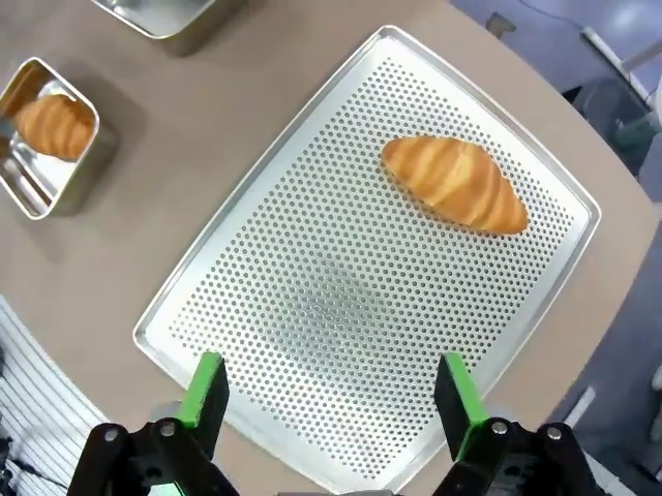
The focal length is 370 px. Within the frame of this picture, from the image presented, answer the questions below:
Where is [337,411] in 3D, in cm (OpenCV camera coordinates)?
(0.5, 14.9, 33.7)

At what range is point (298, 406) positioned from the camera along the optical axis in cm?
33.7

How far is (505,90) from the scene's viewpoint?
338 millimetres

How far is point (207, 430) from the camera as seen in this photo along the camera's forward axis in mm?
104

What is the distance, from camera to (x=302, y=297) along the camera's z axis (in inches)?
13.26

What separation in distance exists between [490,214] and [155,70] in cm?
36.4

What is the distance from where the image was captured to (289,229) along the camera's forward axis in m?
0.336

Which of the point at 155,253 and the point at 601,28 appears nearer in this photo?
the point at 155,253

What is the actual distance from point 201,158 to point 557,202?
1.182 ft

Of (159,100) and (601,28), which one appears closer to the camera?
(159,100)

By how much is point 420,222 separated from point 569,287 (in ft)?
0.590

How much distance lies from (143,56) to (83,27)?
0.129 meters

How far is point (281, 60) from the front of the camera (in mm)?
336

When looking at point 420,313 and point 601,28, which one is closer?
point 420,313

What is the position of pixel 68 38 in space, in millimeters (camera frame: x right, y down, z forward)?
(-338, -278, 335)

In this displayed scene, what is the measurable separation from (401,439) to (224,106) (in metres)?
0.371

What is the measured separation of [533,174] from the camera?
0.338 m

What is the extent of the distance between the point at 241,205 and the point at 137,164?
0.401 feet

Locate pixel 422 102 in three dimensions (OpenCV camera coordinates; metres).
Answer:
(0.088, -0.148, 0.337)

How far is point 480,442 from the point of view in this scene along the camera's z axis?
8.6 cm

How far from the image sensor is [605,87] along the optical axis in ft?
2.618
